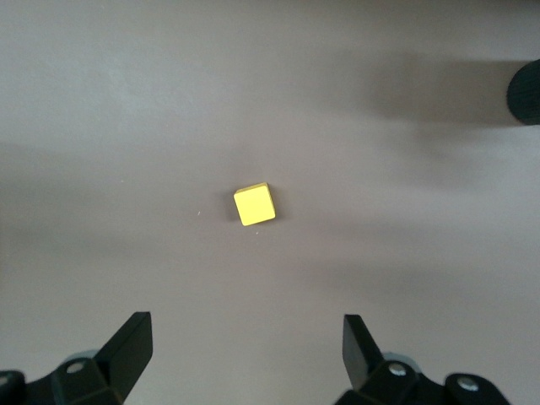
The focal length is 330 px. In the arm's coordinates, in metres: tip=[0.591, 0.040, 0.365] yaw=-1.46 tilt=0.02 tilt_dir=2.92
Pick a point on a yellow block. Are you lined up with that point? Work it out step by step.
Yellow block: at (254, 200)
Spot straight below the gripper: (264, 214)
Error right in the picture ≈ -0.014 m
Error up in the picture ≈ 0.022 m
Picture right, in the arm's axes = (cos(yaw), sin(yaw)) = (cos(-1.46), sin(-1.46)) = (0.111, -0.994)
Picture up, in the arm's axes = (-sin(yaw), cos(yaw)) = (0.994, 0.111)
Move = error right × picture right + error up × picture up = -0.014 × (0.111, -0.994) + 0.022 × (0.994, 0.111) = (0.020, 0.016) m
Goal = tip + move = (0.591, 0.040) + (0.020, 0.016) = (0.611, 0.056) m
Distance to move = √(0.020² + 0.016²) = 0.026 m
Lined up (within 0.02 m)? 0.026 ≥ 0.02, so no
